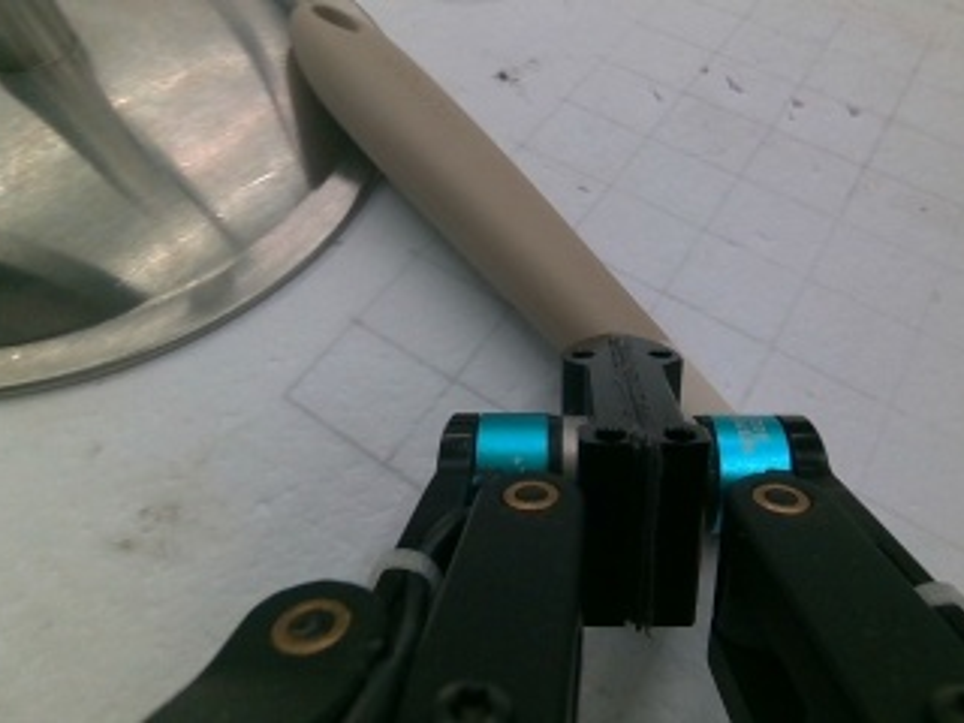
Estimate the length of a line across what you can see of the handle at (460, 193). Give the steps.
Real size ≈ 1.9 cm
Edges: (431, 223), (501, 153)
Size in the image = √((501 - 431)² + (223 - 153)²) = 99 px
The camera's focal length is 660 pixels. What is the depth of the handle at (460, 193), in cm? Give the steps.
Distance from the camera = focal length × real size / size in the image = 660 × 1.9 / 99 = 12.7 cm
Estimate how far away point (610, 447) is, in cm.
7.1
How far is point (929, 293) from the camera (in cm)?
13.5
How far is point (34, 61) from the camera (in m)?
0.137
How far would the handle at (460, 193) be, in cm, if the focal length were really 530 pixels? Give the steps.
Distance from the camera = focal length × real size / size in the image = 530 × 1.9 / 99 = 10.2 cm
